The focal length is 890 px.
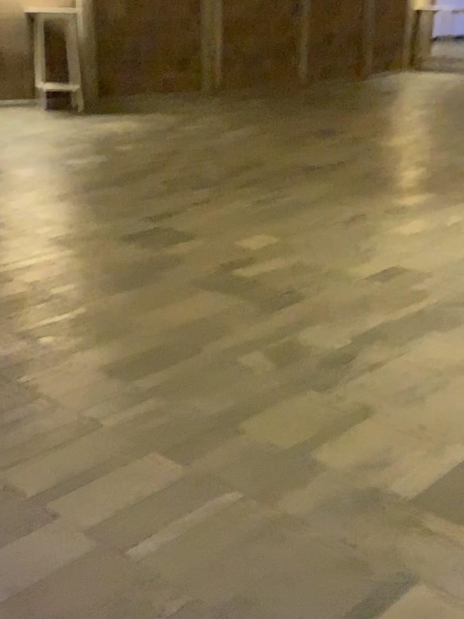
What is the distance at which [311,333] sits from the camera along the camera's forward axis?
3895 mm

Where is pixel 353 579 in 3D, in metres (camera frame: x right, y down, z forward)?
(0.32, 0.71, 2.30)

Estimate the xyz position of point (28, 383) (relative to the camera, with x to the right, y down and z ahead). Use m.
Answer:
(-0.78, 0.28, 3.42)

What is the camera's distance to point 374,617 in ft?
7.09

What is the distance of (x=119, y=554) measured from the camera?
241 centimetres

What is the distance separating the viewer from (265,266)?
478cm

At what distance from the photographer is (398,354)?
3680 millimetres

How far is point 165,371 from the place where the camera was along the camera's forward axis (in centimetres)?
353

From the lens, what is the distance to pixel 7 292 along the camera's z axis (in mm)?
4401

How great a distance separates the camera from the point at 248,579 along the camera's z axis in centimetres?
231

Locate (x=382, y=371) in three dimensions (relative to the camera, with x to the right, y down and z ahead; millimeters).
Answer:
(601, 247, 3523)

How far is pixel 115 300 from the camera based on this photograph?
4.30m
